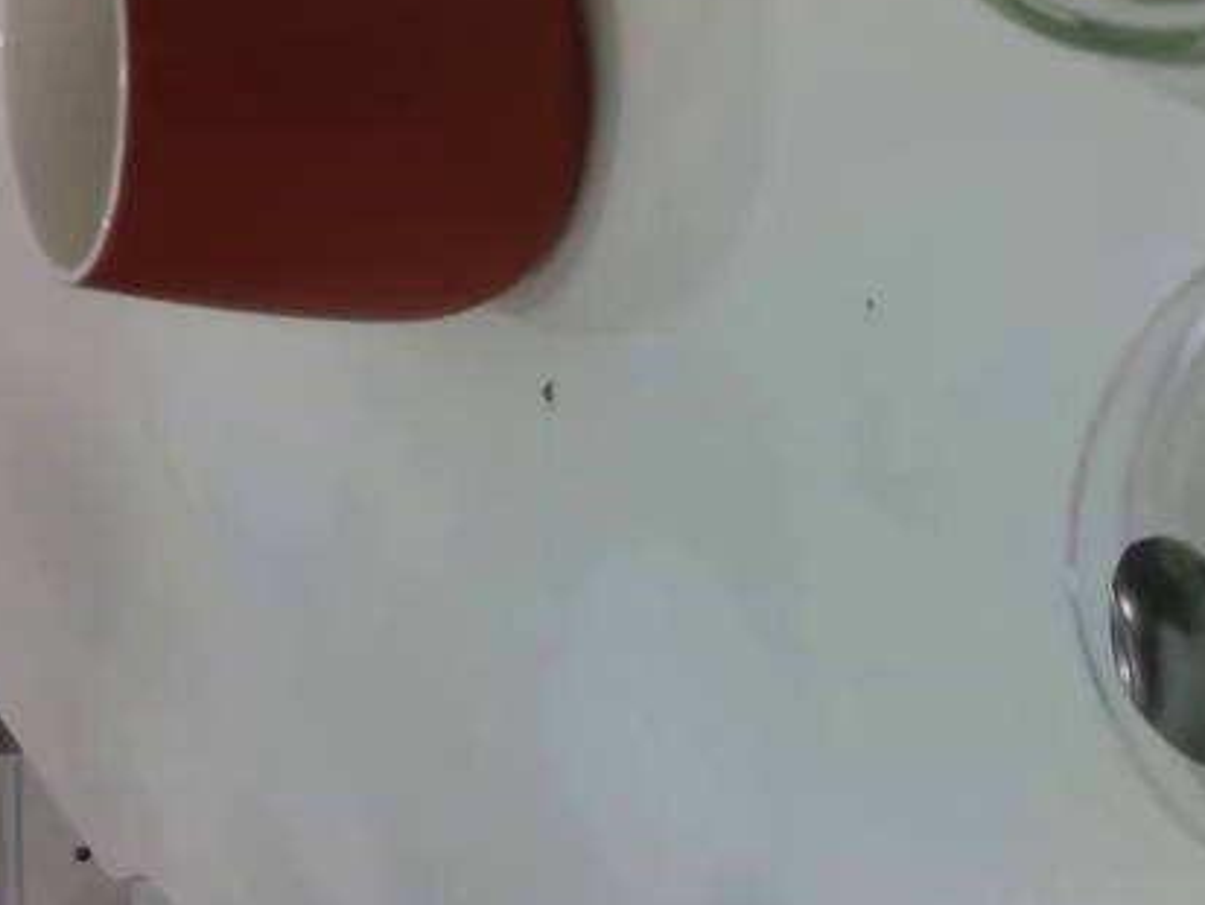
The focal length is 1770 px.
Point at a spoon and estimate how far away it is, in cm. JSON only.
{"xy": [1188, 655], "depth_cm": 21.0}
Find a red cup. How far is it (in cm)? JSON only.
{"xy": [301, 77], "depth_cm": 30.0}
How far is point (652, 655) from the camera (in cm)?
35.0
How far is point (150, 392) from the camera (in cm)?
57.1
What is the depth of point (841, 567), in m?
0.299
